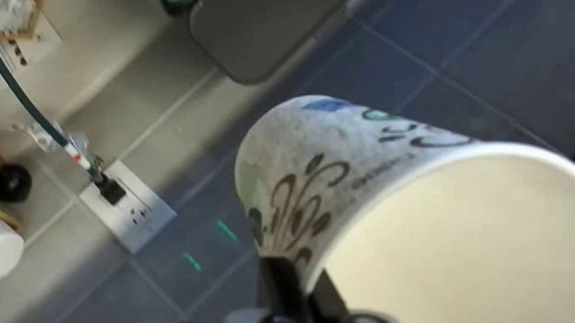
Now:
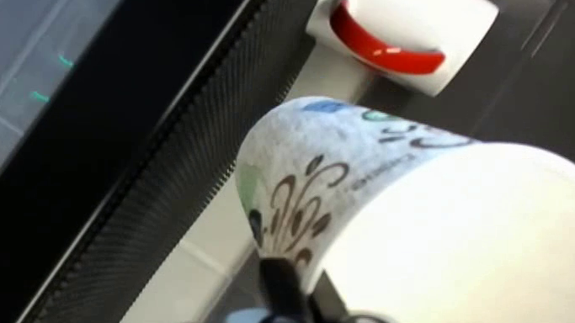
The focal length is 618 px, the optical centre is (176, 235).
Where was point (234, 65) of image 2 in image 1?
out of view
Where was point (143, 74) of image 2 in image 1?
out of view
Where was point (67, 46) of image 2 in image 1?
hidden
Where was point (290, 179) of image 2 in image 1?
moved
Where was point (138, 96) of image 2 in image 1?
out of view
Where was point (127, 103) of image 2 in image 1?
out of view
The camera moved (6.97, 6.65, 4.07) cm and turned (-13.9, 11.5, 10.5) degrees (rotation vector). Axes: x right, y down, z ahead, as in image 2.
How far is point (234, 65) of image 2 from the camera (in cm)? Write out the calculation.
Same point in image 1: out of view, so can't triangulate
Depth by eye ≈ 29.8 cm
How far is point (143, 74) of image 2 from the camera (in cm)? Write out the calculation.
Same point in image 1: out of view, so can't triangulate
Depth by eye ≈ 26.8 cm
